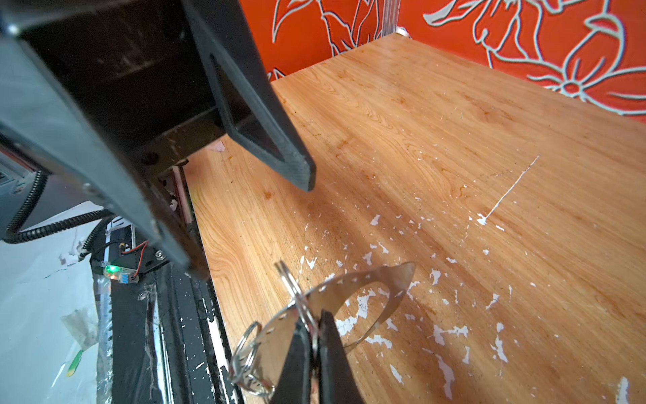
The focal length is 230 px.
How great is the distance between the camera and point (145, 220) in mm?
61

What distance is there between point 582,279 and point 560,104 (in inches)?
13.87

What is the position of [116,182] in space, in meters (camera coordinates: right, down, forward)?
(-0.054, -0.004, 0.061)

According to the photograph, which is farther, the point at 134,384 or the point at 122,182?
the point at 134,384

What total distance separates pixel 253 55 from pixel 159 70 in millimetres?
44

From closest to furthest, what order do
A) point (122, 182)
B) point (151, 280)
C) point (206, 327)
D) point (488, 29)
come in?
point (122, 182), point (206, 327), point (151, 280), point (488, 29)

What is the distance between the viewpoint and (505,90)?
1.572ft

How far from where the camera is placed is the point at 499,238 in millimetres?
290

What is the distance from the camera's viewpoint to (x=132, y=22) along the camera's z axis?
0.080 meters

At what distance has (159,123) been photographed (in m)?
0.109

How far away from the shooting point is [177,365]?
24.4cm

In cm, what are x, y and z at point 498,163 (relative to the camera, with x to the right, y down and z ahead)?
(29.4, -5.1, 36.3)

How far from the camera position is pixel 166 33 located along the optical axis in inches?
3.50

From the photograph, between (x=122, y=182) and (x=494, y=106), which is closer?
(x=122, y=182)

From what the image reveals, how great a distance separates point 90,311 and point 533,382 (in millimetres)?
493

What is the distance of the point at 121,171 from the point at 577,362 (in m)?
0.365

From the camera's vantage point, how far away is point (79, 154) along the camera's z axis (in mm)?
60
